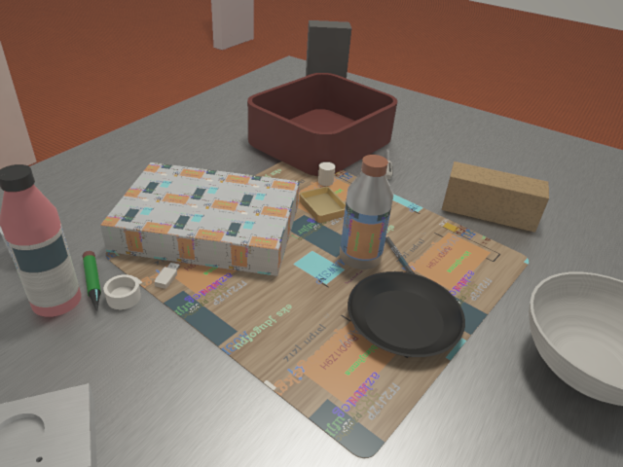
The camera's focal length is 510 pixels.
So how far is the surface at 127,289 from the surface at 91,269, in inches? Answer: approx. 2.0 inches
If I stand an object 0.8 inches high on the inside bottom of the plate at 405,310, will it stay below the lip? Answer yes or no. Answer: no
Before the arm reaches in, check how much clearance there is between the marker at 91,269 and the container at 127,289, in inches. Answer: approx. 0.2 inches
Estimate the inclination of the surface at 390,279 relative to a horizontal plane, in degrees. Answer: approx. 35°
